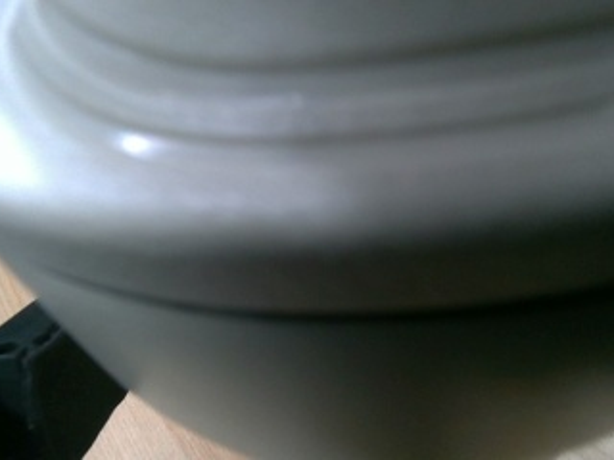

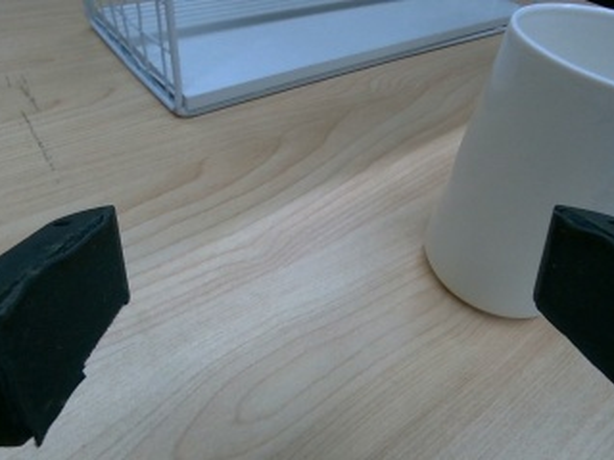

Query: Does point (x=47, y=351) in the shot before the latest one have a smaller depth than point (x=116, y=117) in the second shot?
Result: Yes.
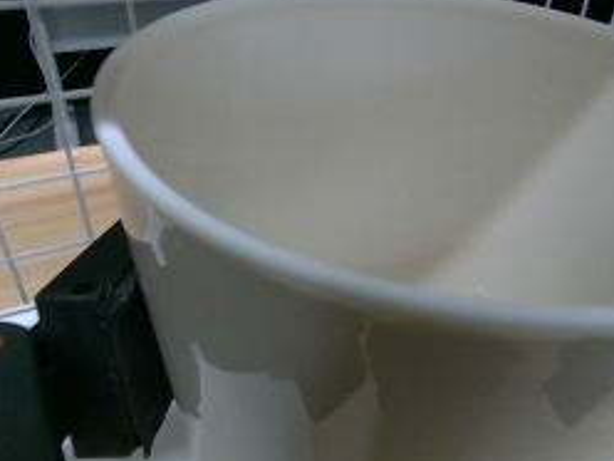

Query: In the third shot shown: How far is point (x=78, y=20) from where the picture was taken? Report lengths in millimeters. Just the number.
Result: 1526
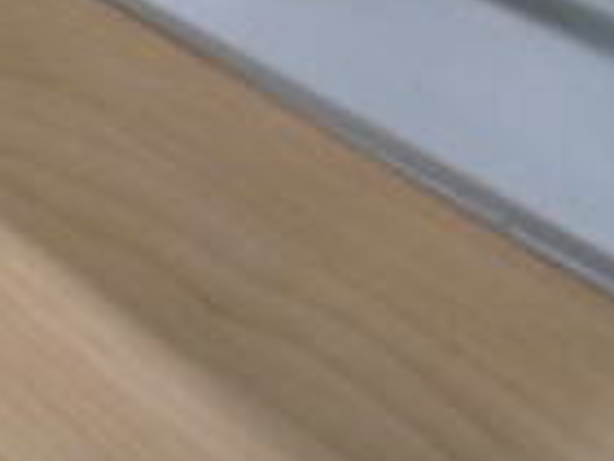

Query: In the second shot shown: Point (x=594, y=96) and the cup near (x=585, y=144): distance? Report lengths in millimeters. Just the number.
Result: 14
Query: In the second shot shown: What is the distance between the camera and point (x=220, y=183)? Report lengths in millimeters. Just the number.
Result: 219
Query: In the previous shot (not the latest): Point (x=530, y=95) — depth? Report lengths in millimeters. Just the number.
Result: 77
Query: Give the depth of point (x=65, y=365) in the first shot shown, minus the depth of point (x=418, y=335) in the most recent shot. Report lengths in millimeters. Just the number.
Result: -212
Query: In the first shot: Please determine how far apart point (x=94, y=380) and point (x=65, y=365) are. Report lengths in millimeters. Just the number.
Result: 8
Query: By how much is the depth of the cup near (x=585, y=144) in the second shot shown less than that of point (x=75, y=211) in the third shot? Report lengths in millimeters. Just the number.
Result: 150
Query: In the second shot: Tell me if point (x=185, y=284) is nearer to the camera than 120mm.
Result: No.
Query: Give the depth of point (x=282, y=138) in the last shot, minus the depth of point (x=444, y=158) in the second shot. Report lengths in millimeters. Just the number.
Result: 54
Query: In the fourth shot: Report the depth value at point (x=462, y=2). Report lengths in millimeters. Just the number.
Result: 327
